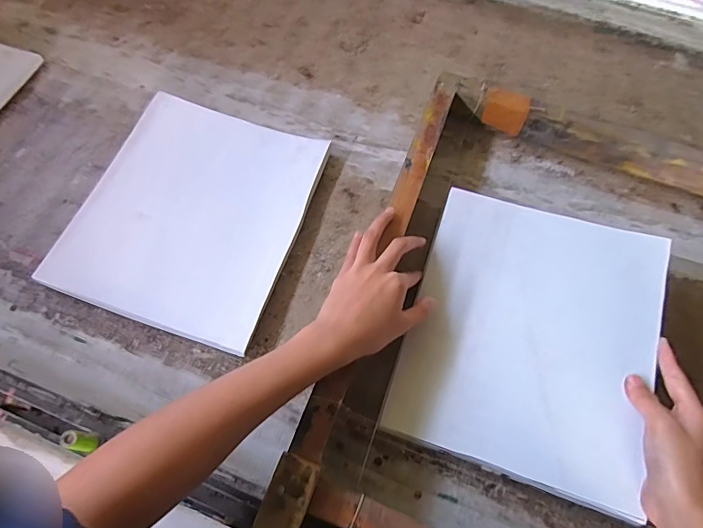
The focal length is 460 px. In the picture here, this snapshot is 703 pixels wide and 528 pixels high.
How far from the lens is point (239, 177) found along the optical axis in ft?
1.678

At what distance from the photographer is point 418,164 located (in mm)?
507

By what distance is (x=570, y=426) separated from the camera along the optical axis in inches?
16.13

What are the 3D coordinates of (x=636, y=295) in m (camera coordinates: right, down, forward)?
(0.266, 0.031, 0.454)

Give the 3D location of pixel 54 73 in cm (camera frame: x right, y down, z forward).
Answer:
(-39.1, -25.0, 57.6)

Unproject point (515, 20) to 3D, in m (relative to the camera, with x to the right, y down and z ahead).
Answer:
(0.236, -0.354, 0.700)

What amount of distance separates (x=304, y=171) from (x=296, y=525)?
13.99 inches

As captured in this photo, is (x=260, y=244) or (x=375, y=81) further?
(x=375, y=81)

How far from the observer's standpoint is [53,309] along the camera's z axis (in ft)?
1.451

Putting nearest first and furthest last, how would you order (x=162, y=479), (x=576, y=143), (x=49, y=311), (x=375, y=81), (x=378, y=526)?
(x=162, y=479) → (x=378, y=526) → (x=49, y=311) → (x=576, y=143) → (x=375, y=81)

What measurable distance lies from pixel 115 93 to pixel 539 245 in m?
0.544

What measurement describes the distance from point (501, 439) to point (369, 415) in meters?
0.117

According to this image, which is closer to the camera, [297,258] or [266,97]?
[297,258]

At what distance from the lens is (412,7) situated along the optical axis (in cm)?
69.6

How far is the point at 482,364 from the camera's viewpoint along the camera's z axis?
440 millimetres

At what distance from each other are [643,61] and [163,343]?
74.2 cm

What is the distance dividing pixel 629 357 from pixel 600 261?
0.096m

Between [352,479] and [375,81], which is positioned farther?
[375,81]

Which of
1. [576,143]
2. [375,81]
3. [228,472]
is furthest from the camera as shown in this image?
[375,81]

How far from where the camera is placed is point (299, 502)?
33.3 centimetres

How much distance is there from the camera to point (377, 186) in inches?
21.55

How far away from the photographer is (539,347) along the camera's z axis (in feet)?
1.444

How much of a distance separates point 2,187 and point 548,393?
61.6 centimetres
